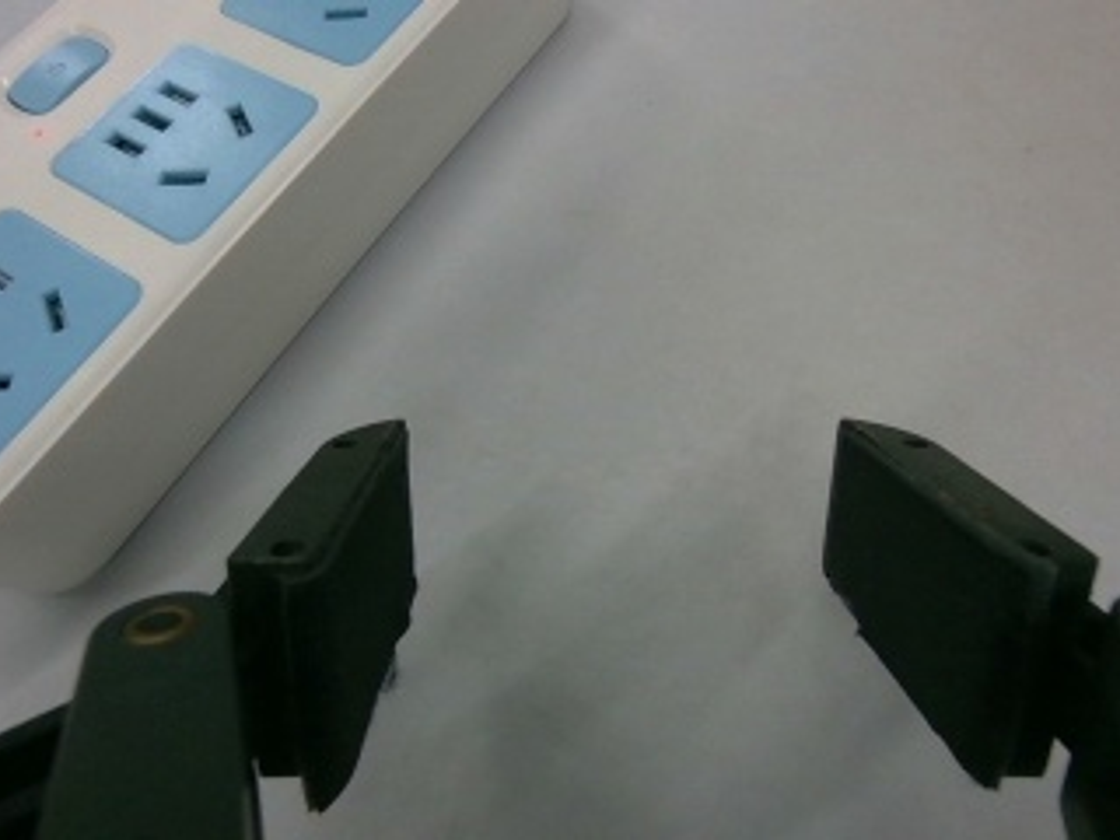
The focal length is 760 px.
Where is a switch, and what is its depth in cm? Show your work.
Position in the image: (68, 64)
Endpoints: (20, 107), (93, 41)
Apparent size = sqrt((93 - 20)^2 + (107 - 41)^2) = 98 px
Real size ≈ 1.8 cm
Depth = focal length * real size / apparent size = 760 * 1.8 / 98 = 14.0 cm
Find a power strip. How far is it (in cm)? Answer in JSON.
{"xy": [89, 246], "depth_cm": 12.0}
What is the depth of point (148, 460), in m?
0.123
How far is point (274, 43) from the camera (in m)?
0.135
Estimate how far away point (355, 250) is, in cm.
14.4
